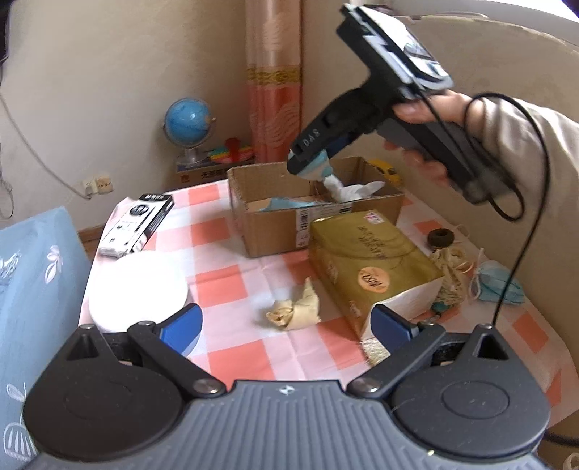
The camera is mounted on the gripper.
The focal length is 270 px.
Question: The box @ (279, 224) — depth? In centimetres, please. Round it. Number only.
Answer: 32

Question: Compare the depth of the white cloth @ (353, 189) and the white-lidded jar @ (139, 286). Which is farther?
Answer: white cloth

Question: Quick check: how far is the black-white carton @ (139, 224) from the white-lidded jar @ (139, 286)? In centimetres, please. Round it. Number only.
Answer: 20

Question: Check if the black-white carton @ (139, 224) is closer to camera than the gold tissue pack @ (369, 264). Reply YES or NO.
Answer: NO

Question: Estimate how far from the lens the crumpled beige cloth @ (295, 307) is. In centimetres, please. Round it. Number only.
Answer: 25

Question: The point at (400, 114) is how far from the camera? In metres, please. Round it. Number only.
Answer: 0.17

